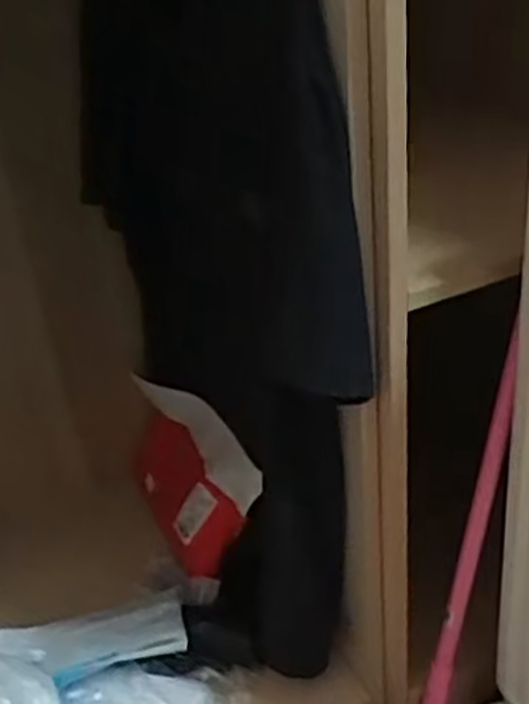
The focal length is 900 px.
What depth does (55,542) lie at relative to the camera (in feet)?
4.220

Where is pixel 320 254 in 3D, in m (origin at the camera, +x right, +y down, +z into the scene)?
(0.043, -0.074, 0.702)

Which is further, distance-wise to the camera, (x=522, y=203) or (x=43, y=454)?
(x=43, y=454)

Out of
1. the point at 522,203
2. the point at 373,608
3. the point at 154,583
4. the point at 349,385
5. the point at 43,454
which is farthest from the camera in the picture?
the point at 43,454

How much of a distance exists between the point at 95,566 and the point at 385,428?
0.681m

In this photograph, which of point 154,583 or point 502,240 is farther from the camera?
point 154,583

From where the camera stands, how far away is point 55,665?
0.943m

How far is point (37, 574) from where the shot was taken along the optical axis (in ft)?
4.220

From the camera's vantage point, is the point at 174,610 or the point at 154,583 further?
the point at 154,583

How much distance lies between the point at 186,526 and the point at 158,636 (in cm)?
17.7

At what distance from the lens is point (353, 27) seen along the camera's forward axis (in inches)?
24.24

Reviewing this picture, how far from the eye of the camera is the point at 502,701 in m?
0.912

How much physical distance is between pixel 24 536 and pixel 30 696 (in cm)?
42.0

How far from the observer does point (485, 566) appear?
86.5cm

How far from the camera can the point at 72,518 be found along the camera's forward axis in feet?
4.215

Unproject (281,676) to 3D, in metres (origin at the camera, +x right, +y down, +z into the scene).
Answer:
(0.018, 0.343, 0.936)

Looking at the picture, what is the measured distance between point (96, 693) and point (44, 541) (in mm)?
408

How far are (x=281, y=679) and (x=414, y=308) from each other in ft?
1.521

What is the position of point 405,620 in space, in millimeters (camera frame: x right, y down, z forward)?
(141, 269, 888)

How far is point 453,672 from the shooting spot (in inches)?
35.26

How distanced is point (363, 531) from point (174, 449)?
364mm

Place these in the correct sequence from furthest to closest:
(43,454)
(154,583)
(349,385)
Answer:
1. (43,454)
2. (154,583)
3. (349,385)

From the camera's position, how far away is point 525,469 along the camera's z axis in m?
0.771
